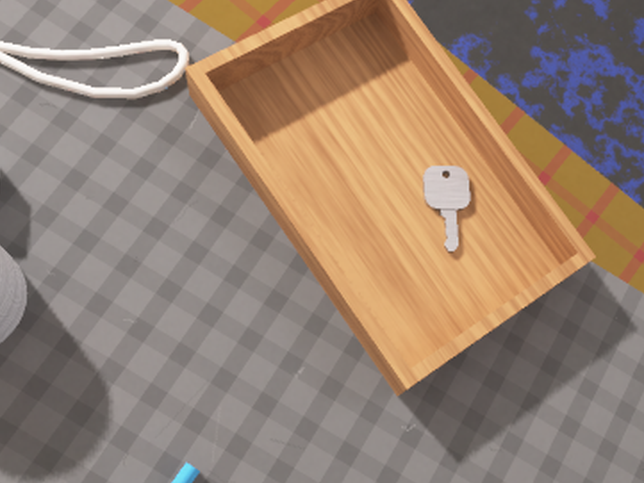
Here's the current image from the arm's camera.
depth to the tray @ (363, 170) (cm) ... 37.5
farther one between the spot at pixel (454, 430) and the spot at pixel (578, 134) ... spot at pixel (578, 134)
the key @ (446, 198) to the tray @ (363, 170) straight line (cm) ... 4.3
